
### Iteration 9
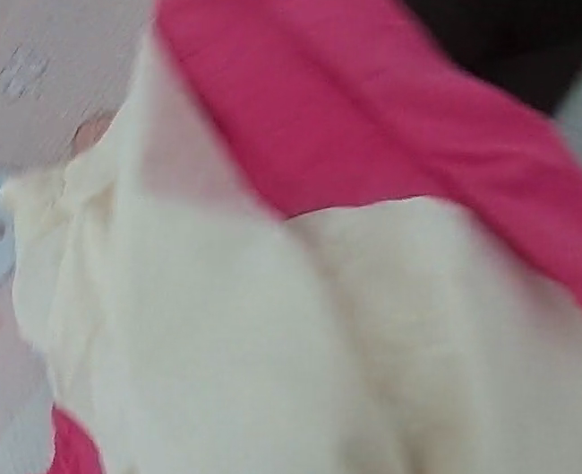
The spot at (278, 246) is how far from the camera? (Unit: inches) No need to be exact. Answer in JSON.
{"value_in": 7}
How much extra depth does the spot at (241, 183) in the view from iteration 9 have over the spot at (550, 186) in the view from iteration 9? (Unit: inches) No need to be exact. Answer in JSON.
{"value_in": 2}
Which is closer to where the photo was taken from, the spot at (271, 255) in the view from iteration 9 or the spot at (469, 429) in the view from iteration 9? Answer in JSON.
{"value": "spot at (469, 429) in the view from iteration 9"}

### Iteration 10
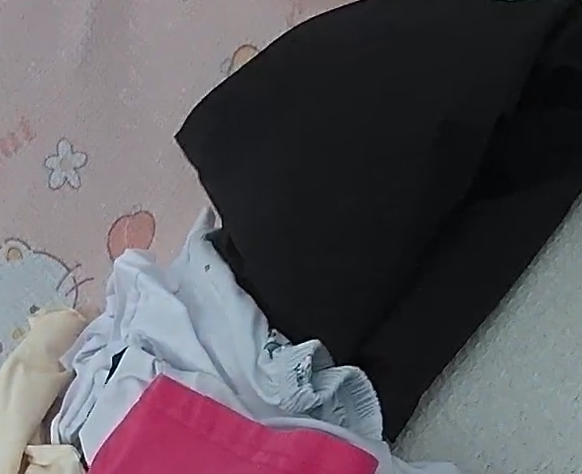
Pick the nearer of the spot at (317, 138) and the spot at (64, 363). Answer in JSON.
{"value": "spot at (317, 138)"}
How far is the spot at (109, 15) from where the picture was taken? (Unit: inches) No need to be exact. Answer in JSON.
{"value_in": 22}

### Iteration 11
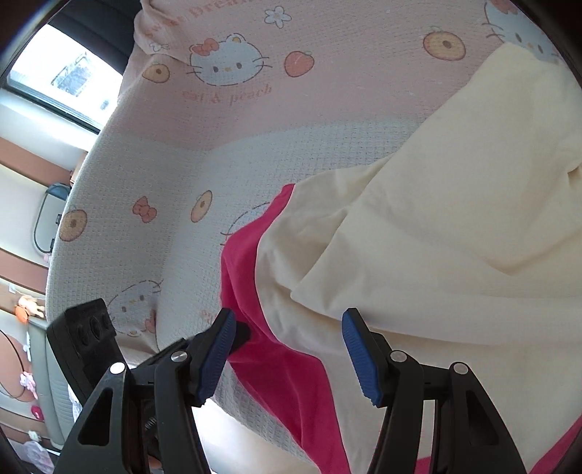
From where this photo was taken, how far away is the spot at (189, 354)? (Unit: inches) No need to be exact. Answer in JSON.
{"value_in": 3}

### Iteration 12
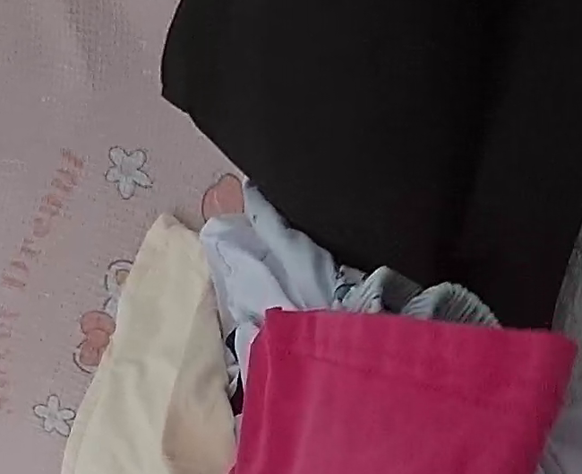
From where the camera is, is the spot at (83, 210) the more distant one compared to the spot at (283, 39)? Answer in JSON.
{"value": true}

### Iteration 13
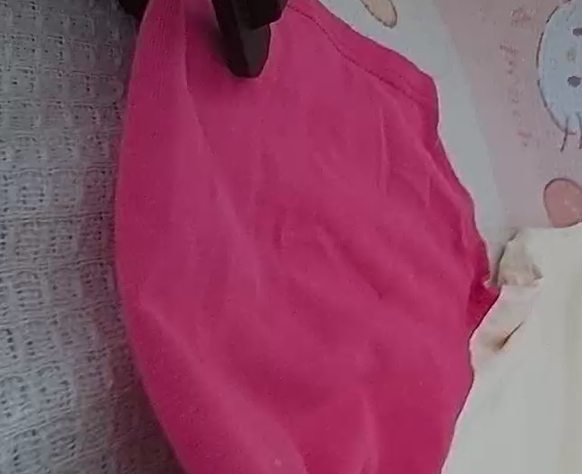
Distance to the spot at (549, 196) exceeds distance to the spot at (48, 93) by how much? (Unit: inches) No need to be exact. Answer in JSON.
{"value_in": 14}
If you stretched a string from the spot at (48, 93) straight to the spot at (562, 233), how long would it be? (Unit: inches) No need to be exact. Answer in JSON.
{"value_in": 18}
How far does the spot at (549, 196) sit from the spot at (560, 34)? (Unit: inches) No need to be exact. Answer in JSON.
{"value_in": 7}
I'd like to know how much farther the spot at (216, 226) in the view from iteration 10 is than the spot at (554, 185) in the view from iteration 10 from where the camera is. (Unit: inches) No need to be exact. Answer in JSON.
{"value_in": 5}
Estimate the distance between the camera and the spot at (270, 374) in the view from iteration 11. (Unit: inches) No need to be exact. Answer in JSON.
{"value_in": 7}

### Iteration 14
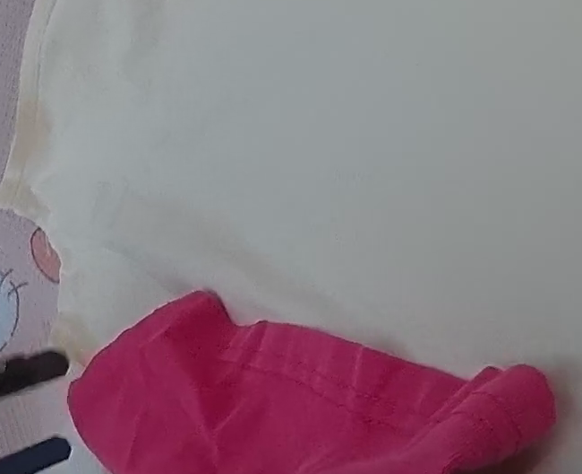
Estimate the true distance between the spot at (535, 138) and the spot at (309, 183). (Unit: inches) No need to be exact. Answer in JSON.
{"value_in": 3}
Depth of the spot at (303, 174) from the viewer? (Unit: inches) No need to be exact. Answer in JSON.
{"value_in": 7}
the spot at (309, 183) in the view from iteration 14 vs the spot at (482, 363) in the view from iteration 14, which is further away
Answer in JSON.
{"value": "spot at (309, 183) in the view from iteration 14"}
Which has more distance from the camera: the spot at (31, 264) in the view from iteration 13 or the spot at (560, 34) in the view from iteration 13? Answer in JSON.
{"value": "spot at (560, 34) in the view from iteration 13"}
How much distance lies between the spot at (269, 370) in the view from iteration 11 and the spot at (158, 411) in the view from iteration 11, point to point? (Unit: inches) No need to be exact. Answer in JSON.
{"value_in": 5}
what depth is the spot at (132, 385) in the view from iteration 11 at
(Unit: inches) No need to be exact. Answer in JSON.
{"value_in": 2}
